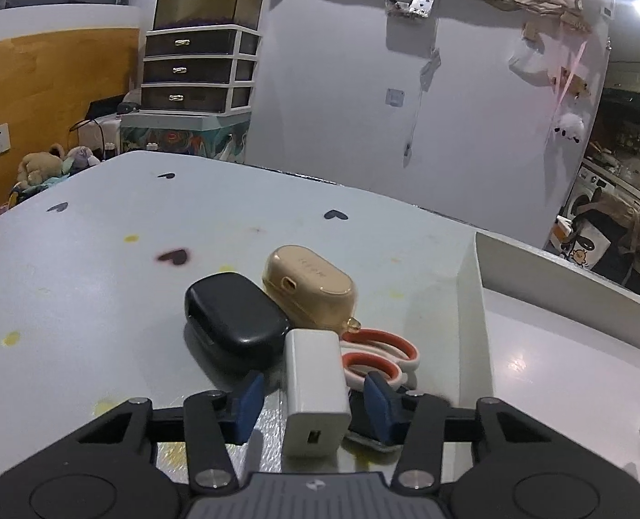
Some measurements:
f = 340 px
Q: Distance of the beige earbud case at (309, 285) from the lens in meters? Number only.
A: 0.215
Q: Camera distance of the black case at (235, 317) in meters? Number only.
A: 0.192
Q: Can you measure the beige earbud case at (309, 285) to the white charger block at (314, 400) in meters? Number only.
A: 0.090
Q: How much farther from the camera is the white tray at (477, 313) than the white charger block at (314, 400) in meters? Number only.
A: 0.082
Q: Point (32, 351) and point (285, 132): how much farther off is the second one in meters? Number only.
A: 0.965
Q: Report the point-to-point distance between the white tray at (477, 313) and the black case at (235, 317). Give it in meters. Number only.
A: 0.160
